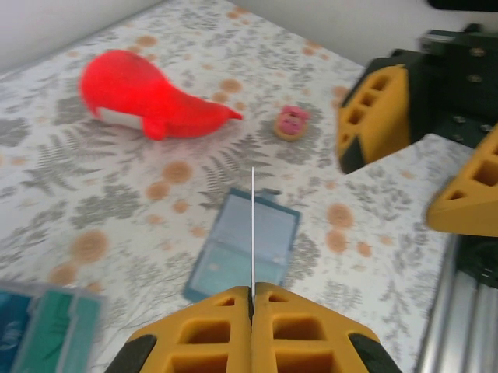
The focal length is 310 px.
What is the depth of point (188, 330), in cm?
6.9
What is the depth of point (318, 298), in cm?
36.2
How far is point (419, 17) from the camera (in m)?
0.630
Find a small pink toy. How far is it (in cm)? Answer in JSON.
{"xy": [291, 124], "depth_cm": 47.8}
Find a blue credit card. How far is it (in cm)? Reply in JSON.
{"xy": [14, 316], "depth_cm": 26.6}
